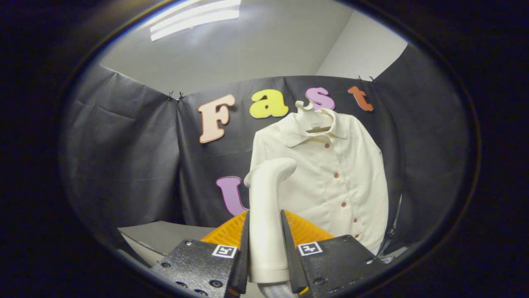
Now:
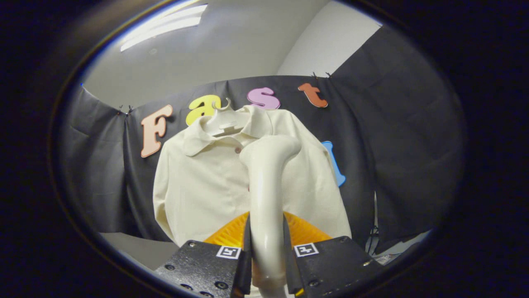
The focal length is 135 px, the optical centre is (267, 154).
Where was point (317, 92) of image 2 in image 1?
[364, 96]
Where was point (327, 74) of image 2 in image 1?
[370, 78]
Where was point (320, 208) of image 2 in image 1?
[374, 193]
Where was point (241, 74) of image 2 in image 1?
[285, 68]
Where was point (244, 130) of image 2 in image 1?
[331, 130]
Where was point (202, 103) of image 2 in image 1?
[265, 96]
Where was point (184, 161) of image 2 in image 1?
[283, 150]
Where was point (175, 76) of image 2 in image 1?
[218, 66]
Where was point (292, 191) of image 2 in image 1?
[360, 179]
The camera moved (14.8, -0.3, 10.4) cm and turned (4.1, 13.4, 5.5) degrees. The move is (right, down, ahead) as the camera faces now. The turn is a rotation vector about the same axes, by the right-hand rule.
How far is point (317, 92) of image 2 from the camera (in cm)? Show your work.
In image 1: (364, 96)
Lens distortion: too large to triangulate
Depth by eye ≈ 92.0 cm
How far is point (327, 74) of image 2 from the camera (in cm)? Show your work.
In image 1: (370, 78)
Lens distortion: too large to triangulate
Depth by eye ≈ 112.0 cm
